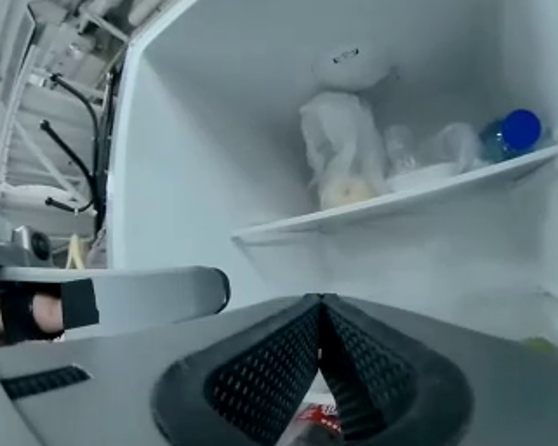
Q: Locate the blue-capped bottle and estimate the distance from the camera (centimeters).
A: <515, 131>, 18.8 centimeters
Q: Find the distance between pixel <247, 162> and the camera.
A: 40.9 centimeters
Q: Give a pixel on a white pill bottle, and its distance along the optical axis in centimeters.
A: I can't tell, because I don't see any white pill bottle.
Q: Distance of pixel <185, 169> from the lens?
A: 31.6 centimeters
